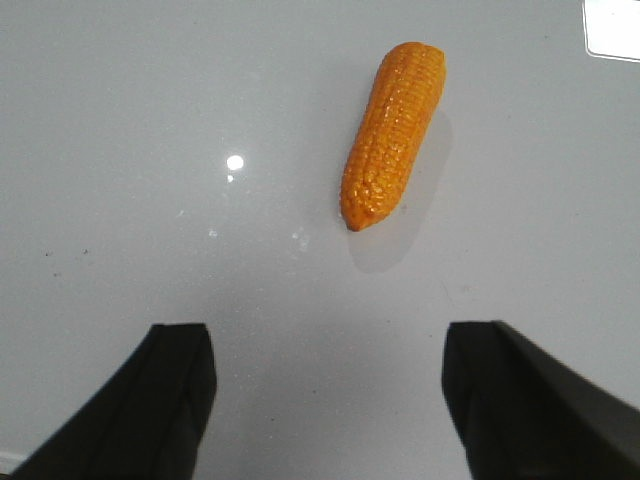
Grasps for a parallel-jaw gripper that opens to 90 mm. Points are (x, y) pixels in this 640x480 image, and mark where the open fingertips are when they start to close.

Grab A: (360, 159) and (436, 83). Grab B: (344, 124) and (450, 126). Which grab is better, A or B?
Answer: B

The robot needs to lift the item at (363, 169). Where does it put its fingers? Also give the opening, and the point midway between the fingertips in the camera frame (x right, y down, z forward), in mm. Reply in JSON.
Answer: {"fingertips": [[342, 133], [435, 159]], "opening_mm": 62, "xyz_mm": [46, -53, 318]}

